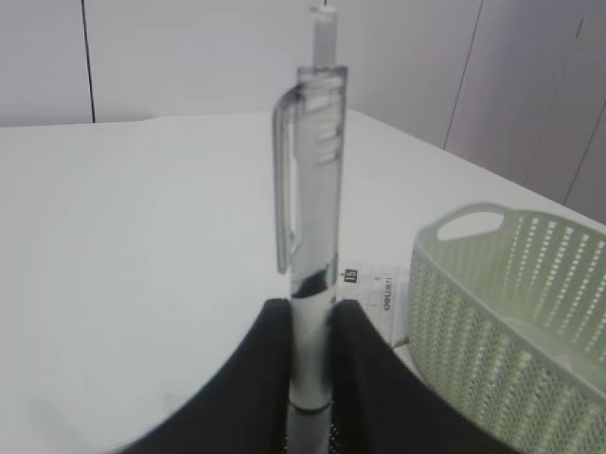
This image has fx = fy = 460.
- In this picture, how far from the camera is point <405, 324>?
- 362 millimeters
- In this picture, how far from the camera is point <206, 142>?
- 681 millimeters
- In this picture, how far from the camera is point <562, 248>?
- 351 millimeters
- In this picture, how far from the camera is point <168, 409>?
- 273 millimeters
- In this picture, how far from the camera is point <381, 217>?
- 527 millimeters
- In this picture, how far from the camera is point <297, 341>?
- 112 millimeters
